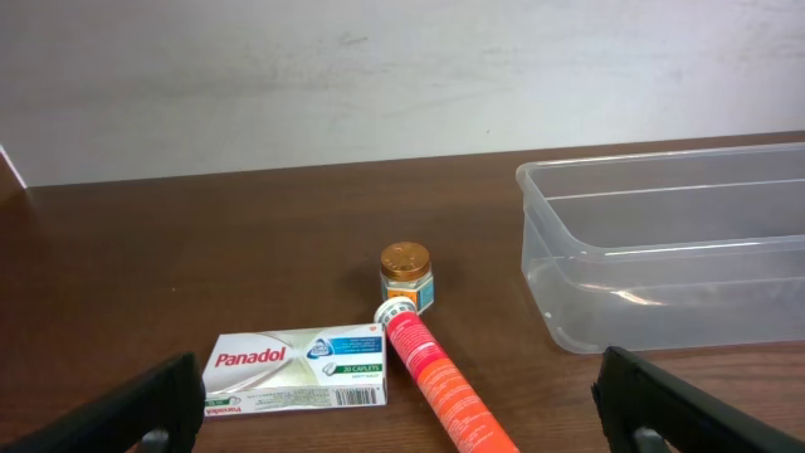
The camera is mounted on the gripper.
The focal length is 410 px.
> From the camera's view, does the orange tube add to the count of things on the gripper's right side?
yes
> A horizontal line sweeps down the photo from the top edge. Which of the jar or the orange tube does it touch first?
the jar
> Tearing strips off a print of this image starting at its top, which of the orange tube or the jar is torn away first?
the jar
